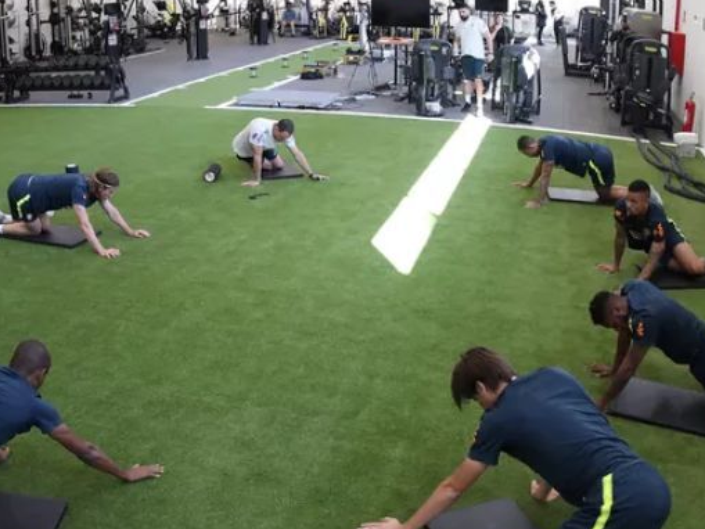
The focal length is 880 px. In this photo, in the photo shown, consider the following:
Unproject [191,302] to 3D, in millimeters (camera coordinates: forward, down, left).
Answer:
(5997, 262, 1105)

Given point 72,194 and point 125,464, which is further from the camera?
point 72,194

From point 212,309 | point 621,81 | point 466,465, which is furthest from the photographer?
point 621,81

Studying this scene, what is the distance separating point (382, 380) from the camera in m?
5.00

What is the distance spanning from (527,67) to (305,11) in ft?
40.0

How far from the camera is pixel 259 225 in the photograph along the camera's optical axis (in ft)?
24.7

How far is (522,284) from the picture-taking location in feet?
20.6

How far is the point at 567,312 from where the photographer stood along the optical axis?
19.1 feet

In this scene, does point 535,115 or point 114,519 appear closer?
point 114,519

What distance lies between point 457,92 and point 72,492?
11.3 metres

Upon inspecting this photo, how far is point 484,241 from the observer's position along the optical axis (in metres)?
7.16

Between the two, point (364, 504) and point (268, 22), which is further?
point (268, 22)

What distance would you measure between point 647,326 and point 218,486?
7.01 feet

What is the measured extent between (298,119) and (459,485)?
921cm

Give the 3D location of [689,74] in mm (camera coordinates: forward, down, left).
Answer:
(11238, -2363, -4162)

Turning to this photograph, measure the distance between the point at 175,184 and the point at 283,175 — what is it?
1089mm

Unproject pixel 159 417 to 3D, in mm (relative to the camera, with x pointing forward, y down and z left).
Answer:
(4587, 804, 1014)

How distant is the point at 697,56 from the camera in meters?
10.7

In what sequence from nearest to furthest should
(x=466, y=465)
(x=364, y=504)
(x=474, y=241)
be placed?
(x=466, y=465) → (x=364, y=504) → (x=474, y=241)

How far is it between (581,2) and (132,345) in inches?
768

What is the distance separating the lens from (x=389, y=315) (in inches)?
230

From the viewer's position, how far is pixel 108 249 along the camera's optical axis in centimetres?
684

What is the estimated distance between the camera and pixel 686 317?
14.2 feet
